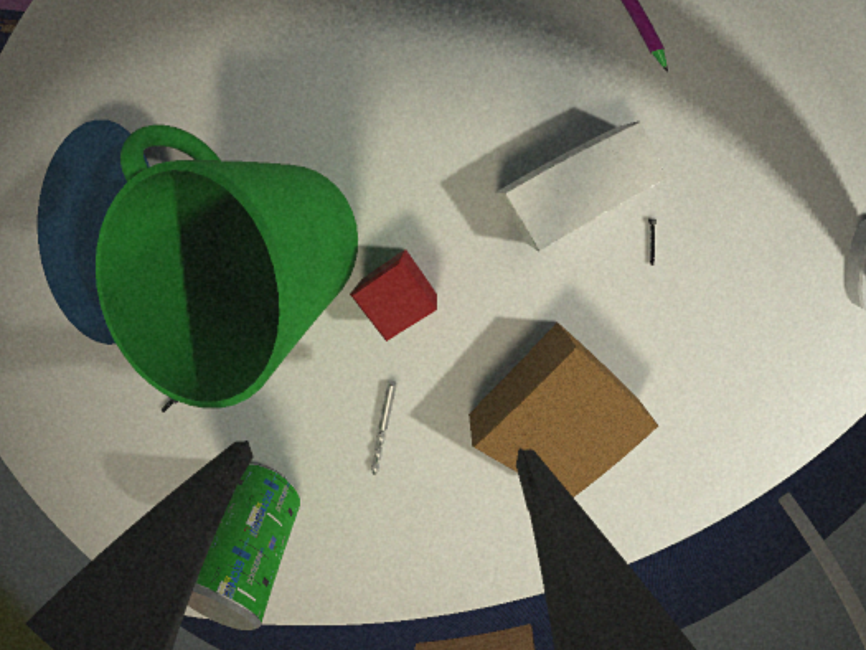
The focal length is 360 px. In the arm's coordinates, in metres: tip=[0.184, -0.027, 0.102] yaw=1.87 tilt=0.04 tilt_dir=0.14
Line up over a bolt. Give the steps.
Bolt: at (652, 240)
Where the gripper would land: (398, 354)
Error right in the image ~ 0.146 m
Error up in the image ~ 0.077 m
Image right, in the arm's axes = (cos(yaw), sin(yaw)) = (cos(1.87), sin(1.87)) = (-0.295, 0.956)
Image up, in the arm's axes = (-sin(yaw), cos(yaw)) = (-0.956, -0.295)
Move = error right * image right + error up * image up = 0.146 * (-0.295, 0.956) + 0.077 * (-0.956, -0.295) = (-0.117, 0.117) m
New position = tip + move = (0.184, -0.027) + (-0.117, 0.117) = (0.067, 0.090) m
Distance to move = sqrt((-0.117)**2 + 0.117**2) = 0.165 m
Lined up already (within 0.02 m)? 0.165 >= 0.02, so no
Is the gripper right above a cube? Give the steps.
Cube: at (395, 296)
Where the gripper would land: (398, 354)
Error right in the image ~ 0.003 m
Error up in the image ~ 0.045 m
Image right, in the arm's axes = (cos(yaw), sin(yaw)) = (cos(1.87), sin(1.87)) = (-0.295, 0.956)
Image up, in the arm's axes = (-sin(yaw), cos(yaw)) = (-0.956, -0.295)
Move = error right * image right + error up * image up = 0.003 * (-0.295, 0.956) + 0.045 * (-0.956, -0.295) = (-0.044, -0.010) m
New position = tip + move = (0.184, -0.027) + (-0.044, -0.010) = (0.140, -0.037) m
Distance to move = sqrt((-0.044)**2 + (-0.010)**2) = 0.045 m
Lined up (within 0.02 m)? 0.045 >= 0.02, so no
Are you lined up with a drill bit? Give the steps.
Drill bit: at (383, 423)
Where the gripper would land: (398, 354)
Error right in the image ~ -0.011 m
Error up in the image ~ -0.047 m
Image right, in the arm's axes = (cos(yaw), sin(yaw)) = (cos(1.87), sin(1.87)) = (-0.295, 0.956)
Image up, in the arm's axes = (-sin(yaw), cos(yaw)) = (-0.956, -0.295)
Move = error right * image right + error up * image up = -0.011 * (-0.295, 0.956) + (-0.047) * (-0.956, -0.295) = (0.048, 0.003) m
New position = tip + move = (0.184, -0.027) + (0.048, 0.003) = (0.232, -0.024) m
Distance to move = sqrt(0.048**2 + 0.003**2) = 0.048 m
Lined up (within 0.02 m)? 0.048 >= 0.02, so no
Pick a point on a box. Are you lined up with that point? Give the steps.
Box: at (561, 413)
Where the gripper would land: (398, 354)
Error right in the image ~ 0.093 m
Error up in the image ~ -0.019 m
Image right, in the arm's axes = (cos(yaw), sin(yaw)) = (cos(1.87), sin(1.87)) = (-0.295, 0.956)
Image up, in the arm's axes = (-sin(yaw), cos(yaw)) = (-0.956, -0.295)
Move = error right * image right + error up * image up = 0.093 * (-0.295, 0.956) + (-0.019) * (-0.956, -0.295) = (-0.009, 0.095) m
New position = tip + move = (0.184, -0.027) + (-0.009, 0.095) = (0.175, 0.068) m
Distance to move = sqrt((-0.009)**2 + 0.095**2) = 0.095 m
Lined up (within 0.02 m)? 0.095 >= 0.02, so no
